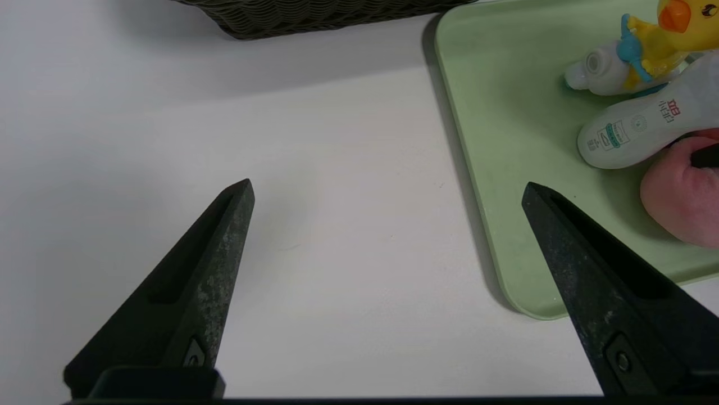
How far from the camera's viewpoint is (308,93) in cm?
29.9

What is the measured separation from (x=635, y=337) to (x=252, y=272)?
240 mm

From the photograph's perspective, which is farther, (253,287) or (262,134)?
(262,134)

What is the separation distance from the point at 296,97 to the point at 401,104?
0.087 metres

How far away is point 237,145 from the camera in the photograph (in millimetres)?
286

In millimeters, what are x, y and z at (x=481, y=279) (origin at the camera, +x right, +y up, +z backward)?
(96, -58, -283)

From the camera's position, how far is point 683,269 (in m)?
0.297

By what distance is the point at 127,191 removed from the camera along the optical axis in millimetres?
272

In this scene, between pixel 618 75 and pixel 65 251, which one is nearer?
pixel 65 251

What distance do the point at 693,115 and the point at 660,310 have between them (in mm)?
212

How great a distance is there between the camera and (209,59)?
0.297m

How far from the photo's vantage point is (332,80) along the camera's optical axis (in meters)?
0.303

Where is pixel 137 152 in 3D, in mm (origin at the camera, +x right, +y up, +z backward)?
(-171, 40, -278)

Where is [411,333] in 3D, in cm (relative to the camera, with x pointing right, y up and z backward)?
(3.9, -9.6, -27.1)

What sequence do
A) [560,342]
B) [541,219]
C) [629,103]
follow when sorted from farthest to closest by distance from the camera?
[560,342], [629,103], [541,219]

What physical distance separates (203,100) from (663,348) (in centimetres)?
30.9

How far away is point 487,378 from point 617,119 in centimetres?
21.4

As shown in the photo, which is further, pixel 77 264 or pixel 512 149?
pixel 512 149

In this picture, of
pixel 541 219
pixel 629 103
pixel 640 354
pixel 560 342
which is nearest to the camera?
pixel 640 354

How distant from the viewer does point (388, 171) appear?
292mm

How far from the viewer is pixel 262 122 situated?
29.1 cm

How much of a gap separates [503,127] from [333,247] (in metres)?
0.175

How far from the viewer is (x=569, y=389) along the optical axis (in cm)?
27.3
